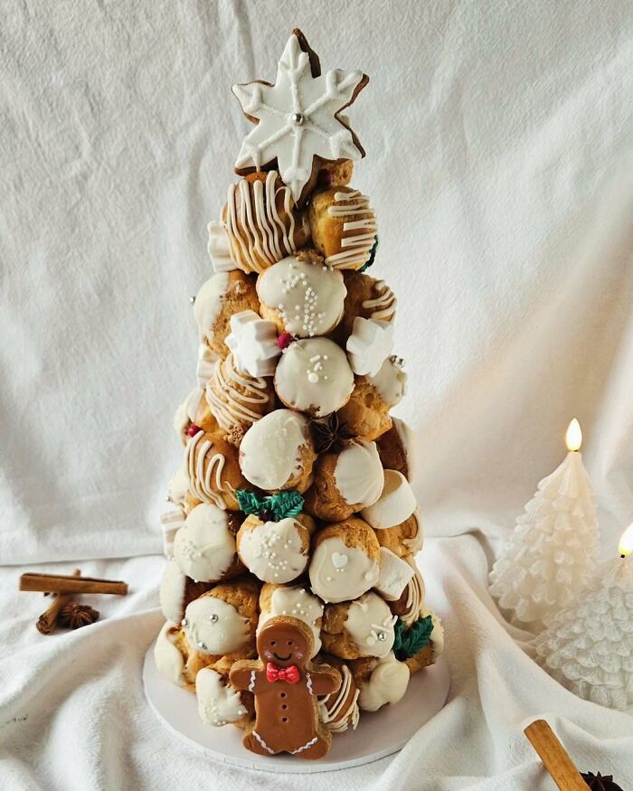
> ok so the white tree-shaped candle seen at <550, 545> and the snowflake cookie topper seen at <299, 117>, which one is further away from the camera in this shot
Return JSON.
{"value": "white tree-shaped candle"}
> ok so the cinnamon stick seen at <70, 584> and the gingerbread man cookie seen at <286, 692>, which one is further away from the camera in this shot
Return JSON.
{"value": "cinnamon stick"}
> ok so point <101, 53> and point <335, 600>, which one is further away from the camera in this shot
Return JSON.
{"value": "point <101, 53>"}
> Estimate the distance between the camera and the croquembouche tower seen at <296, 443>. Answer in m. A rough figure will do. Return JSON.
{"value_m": 0.78}
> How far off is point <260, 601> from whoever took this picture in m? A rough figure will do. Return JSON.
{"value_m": 0.81}
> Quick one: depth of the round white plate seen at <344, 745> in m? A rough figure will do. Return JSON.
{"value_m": 0.82}
